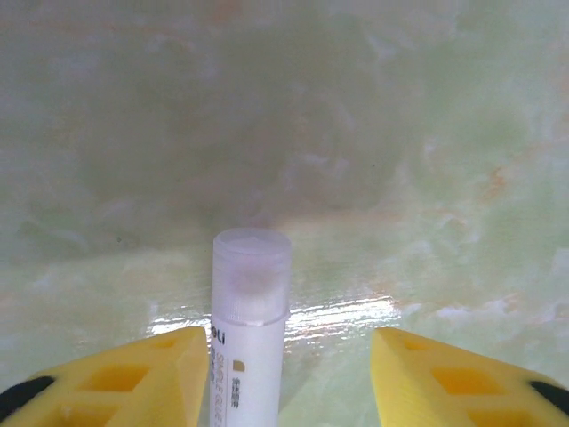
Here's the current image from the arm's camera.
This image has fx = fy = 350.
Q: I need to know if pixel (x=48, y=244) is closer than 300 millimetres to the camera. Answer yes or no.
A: Yes
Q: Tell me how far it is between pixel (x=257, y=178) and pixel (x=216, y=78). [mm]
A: 35
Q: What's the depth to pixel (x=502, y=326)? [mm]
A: 160
